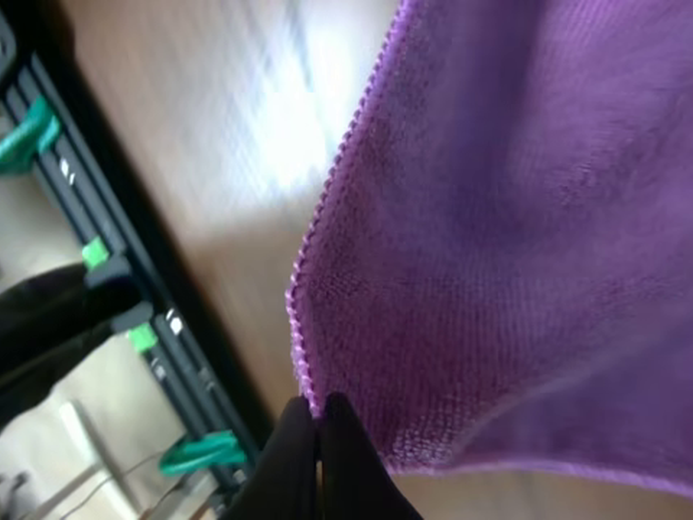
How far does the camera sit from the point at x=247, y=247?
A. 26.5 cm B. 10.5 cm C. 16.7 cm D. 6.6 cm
A
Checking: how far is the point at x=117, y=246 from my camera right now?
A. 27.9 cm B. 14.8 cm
A
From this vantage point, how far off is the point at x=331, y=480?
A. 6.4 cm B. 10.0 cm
A
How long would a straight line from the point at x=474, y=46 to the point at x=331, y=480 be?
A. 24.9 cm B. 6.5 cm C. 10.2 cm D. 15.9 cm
D
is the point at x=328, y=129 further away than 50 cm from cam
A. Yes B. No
B
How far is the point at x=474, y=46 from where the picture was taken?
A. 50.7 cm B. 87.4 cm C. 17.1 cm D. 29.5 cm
C
